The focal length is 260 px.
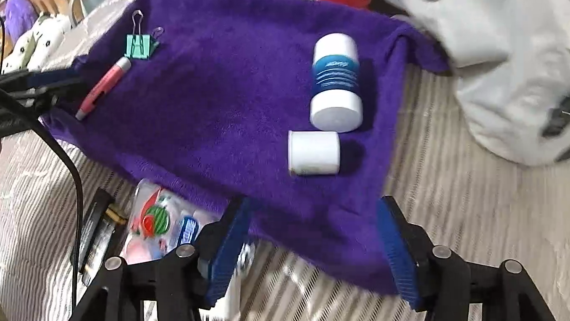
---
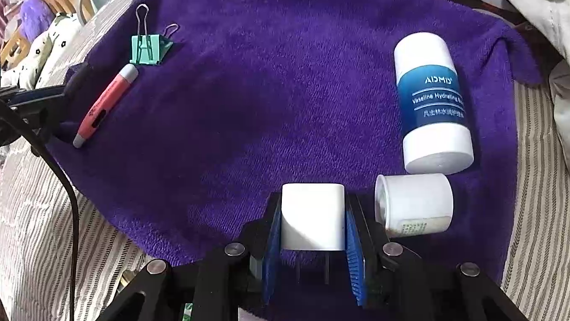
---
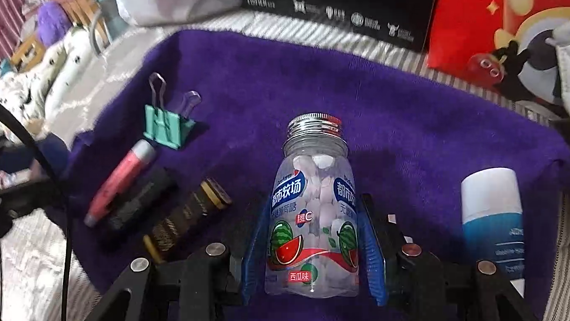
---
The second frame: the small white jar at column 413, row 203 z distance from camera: 10 centimeters
